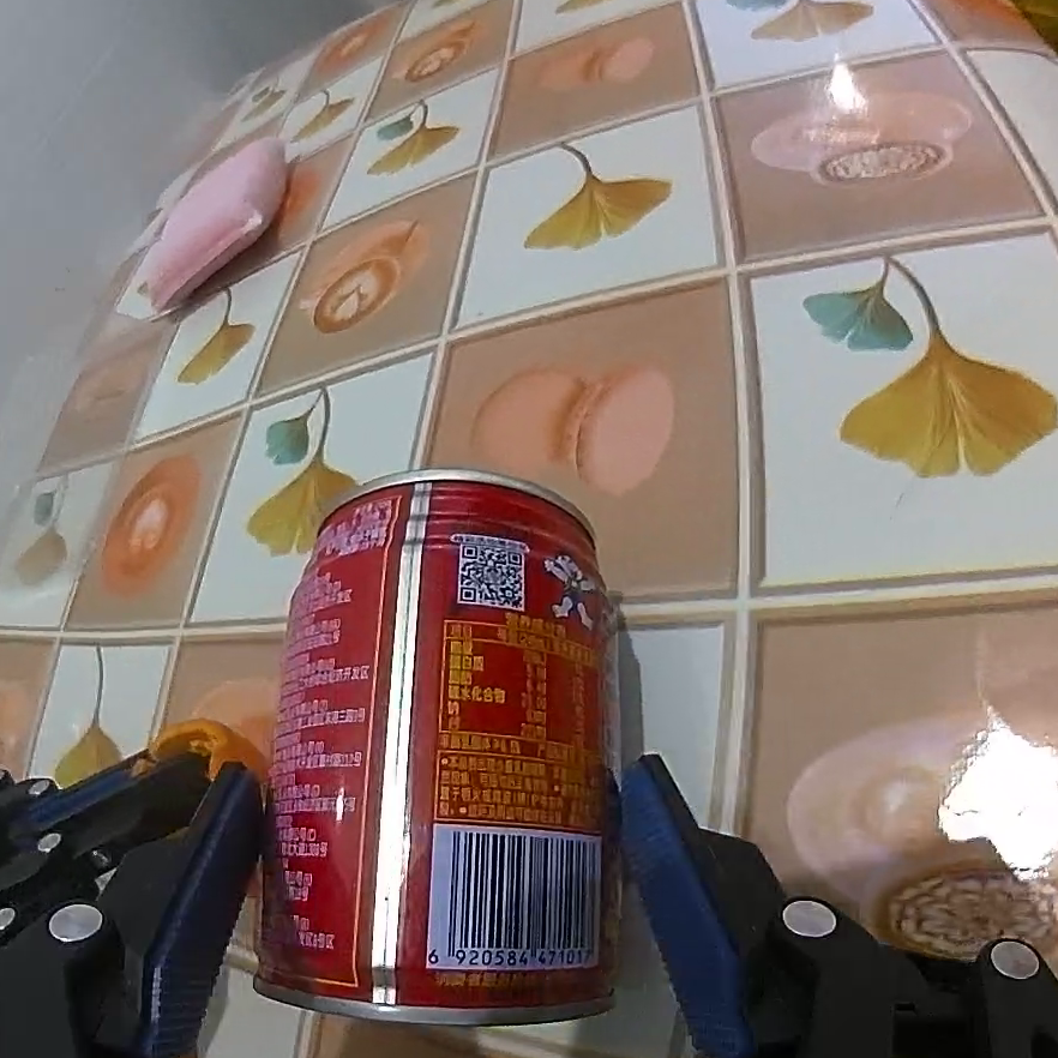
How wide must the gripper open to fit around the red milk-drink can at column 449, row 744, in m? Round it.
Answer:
0.05 m
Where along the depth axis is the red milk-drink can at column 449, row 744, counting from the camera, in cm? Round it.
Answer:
10 cm
